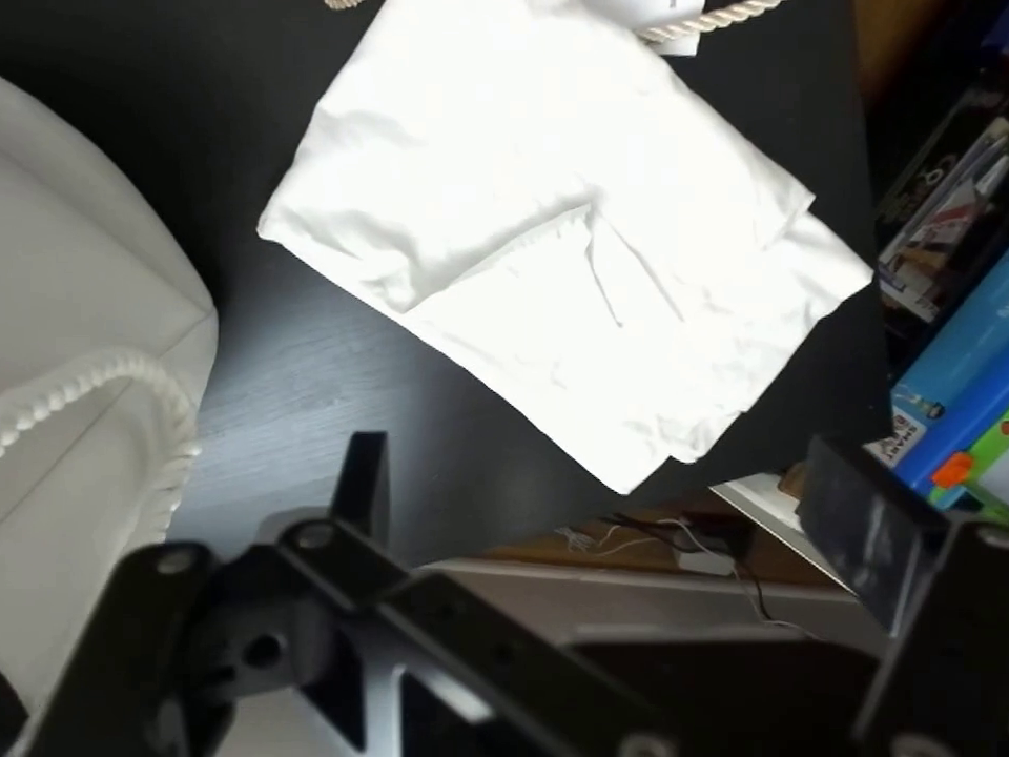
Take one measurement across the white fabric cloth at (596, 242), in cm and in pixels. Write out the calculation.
Real size ≈ 38.3 cm
Edge pixels: (348, 63), (777, 373)
Apparent size = √((777 - 348)² + (373 - 63)²) = 529 px
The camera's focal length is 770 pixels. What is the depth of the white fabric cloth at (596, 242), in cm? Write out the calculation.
Distance from the camera = focal length · real size / apparent size = 770 · 38.3 / 529 = 55.7 cm
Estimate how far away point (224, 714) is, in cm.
11.2
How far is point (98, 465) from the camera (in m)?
0.37
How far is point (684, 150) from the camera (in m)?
0.52
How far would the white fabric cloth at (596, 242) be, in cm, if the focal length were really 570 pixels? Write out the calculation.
Distance from the camera = focal length · real size / apparent size = 570 · 38.3 / 529 = 41.3 cm
